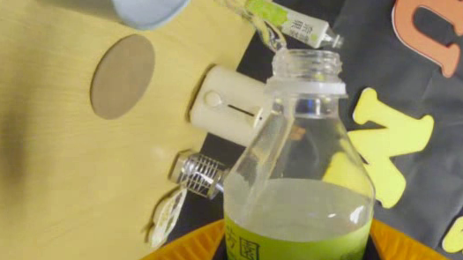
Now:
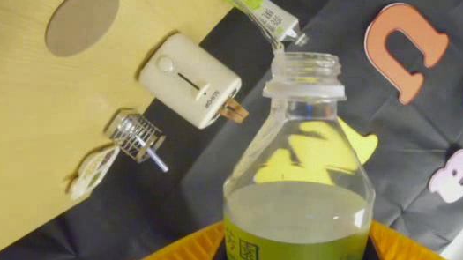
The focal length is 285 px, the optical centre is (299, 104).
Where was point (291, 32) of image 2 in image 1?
[325, 36]
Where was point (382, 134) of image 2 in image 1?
[436, 112]
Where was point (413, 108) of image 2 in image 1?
[458, 79]
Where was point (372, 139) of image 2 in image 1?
[427, 120]
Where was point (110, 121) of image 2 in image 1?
[172, 166]
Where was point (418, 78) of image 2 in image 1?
[454, 48]
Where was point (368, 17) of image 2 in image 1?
[389, 2]
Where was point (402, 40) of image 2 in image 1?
[428, 15]
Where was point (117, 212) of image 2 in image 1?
hidden
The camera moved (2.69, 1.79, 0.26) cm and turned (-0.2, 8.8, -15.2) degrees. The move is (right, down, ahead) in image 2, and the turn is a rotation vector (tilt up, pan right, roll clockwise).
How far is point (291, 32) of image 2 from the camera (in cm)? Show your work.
In image 1: (325, 36)
Lens distortion: too large to triangulate
Depth ≈ 60.6 cm
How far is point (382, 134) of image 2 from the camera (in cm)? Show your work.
In image 1: (436, 112)
Lens distortion: too large to triangulate
Depth ≈ 95.3 cm
